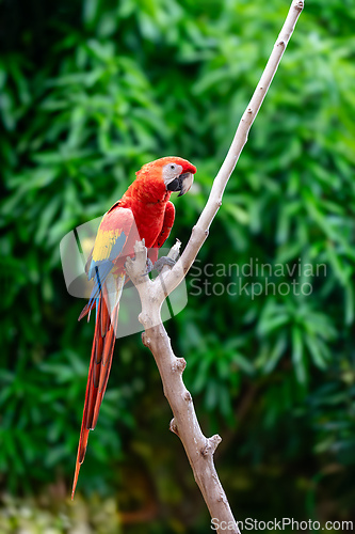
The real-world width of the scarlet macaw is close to 0.5 feet.
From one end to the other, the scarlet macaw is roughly 2.5 feet.
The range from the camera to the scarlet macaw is 5.7 feet.
